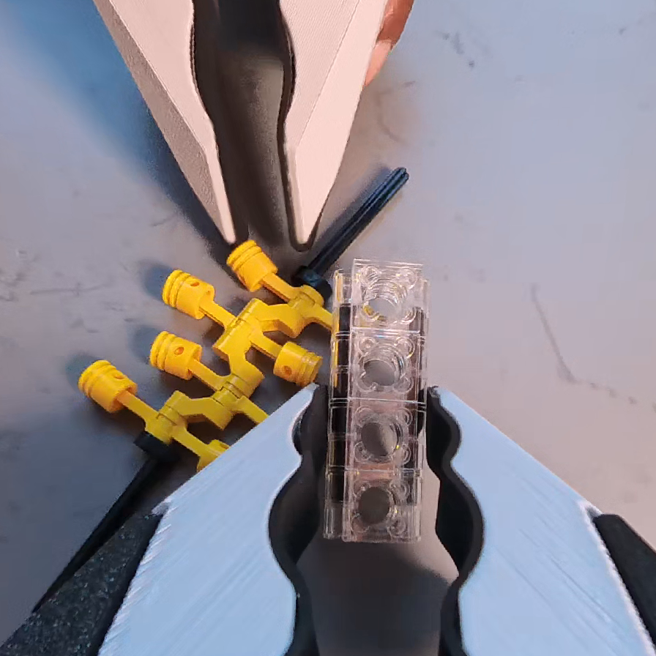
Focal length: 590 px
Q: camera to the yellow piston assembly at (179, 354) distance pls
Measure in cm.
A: 15.3
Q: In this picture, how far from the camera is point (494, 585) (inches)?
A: 2.9
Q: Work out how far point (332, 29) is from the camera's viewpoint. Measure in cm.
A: 14.6
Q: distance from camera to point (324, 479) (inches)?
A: 5.3
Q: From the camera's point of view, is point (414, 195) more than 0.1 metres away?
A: Yep
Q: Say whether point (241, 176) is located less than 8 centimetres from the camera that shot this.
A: Nope
